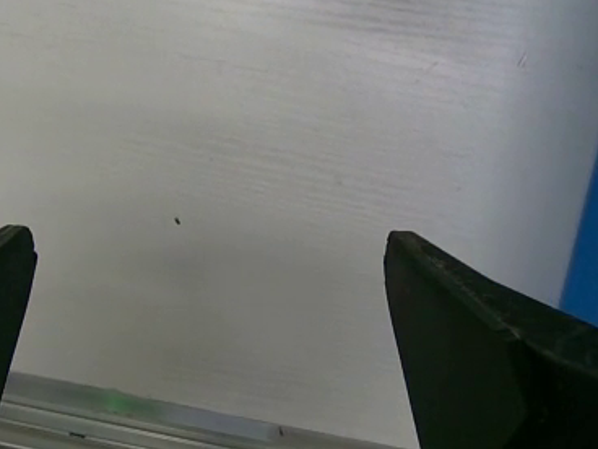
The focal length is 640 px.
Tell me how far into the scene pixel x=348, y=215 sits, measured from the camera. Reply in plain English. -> Pixel x=348, y=215 has a depth from the camera of 0.312 m.
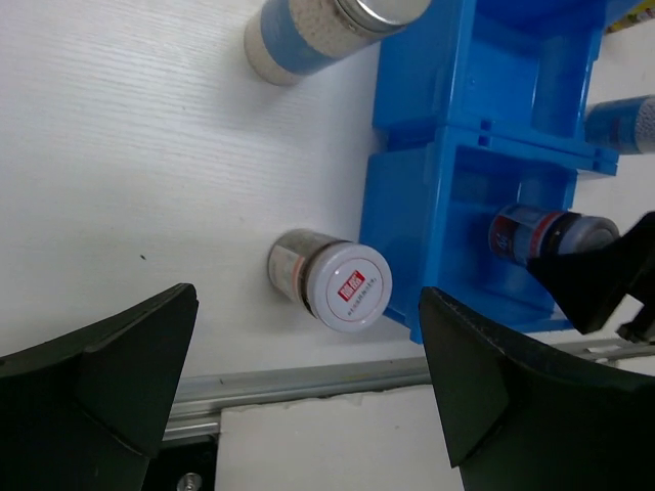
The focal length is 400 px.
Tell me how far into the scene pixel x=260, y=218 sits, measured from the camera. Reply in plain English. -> Pixel x=260, y=218 has a depth from the camera of 0.334 m.
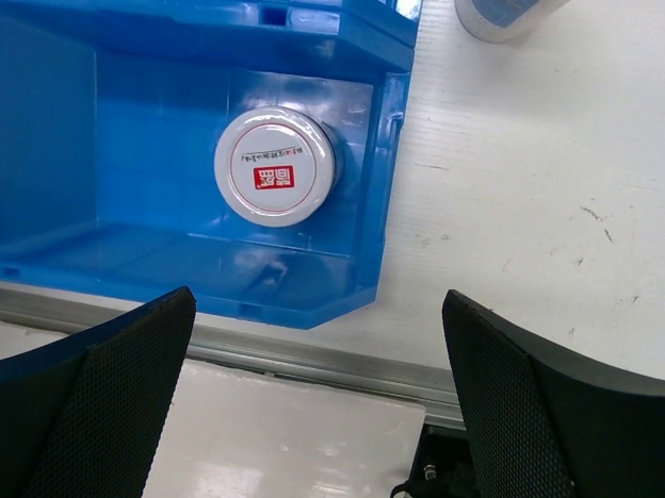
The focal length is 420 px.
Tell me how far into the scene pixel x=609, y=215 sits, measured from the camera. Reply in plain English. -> Pixel x=609, y=215 has a depth from the camera of 0.295 m.
